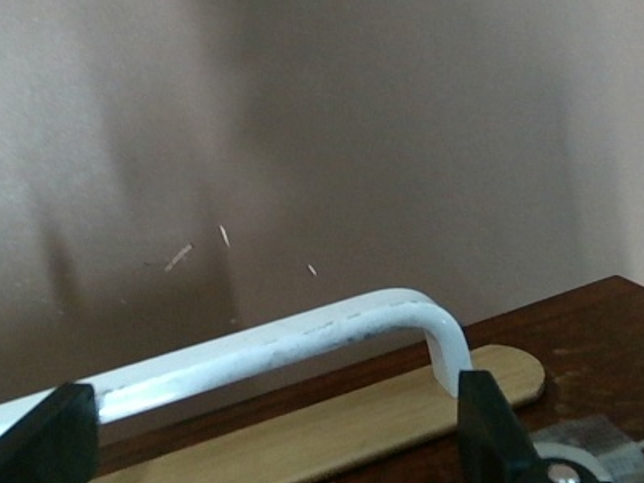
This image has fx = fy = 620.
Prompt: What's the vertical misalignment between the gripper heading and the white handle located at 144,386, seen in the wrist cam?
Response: up: 0.007 m

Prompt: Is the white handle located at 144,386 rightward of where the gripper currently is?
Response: no

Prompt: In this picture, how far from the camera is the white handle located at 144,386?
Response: 0.150 m

